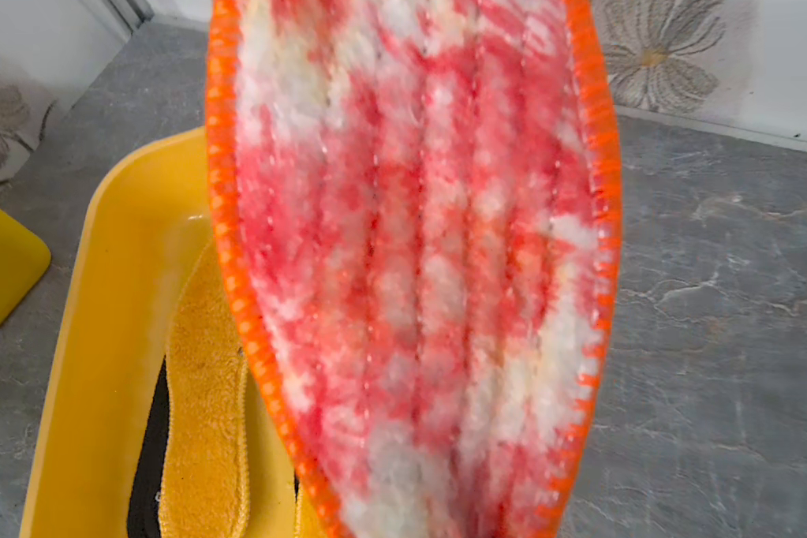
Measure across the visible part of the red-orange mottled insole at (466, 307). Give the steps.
Physical span ≈ 6.4 cm
Edges: (241, 323), (611, 298)
Span in pixels = √((611 − 241)² + (323 − 298)²) = 371 px
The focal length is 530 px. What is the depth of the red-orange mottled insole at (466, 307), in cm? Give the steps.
Distance = focal length × physical span ÷ span in pixels = 530 × 6.4 ÷ 371 = 9.1 cm
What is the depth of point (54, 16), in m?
0.586
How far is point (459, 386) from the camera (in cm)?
8.9
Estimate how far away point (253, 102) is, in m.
0.093
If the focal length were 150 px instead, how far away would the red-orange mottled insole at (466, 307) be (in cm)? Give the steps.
Distance = focal length × physical span ÷ span in pixels = 150 × 6.4 ÷ 371 = 2.6 cm
